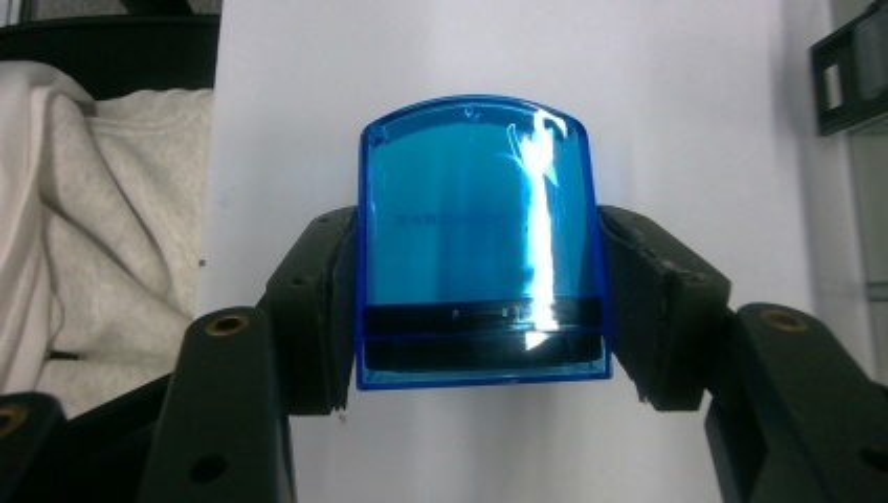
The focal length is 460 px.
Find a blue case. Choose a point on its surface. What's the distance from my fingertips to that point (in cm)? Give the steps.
Where the fingertips would meet: at (479, 277), depth ≈ 11.2 cm
Blue case: at (482, 313), depth ≈ 8.8 cm
Forward = object depth - fingertip depth = 8.8 - 11.2 = -2.4 cm
Right of the fingertips ≈ -0.1 cm
Down from the fingertips ≈ 0.5 cm
Distance = sqrt(forward^2 + right^2 + down^2) = sqrt((-2.4)^2 + (-0.1)^2 + 0.5^2) = 2.5 cm
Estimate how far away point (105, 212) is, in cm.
23.2
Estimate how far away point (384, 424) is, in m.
0.13
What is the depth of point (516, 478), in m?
0.12
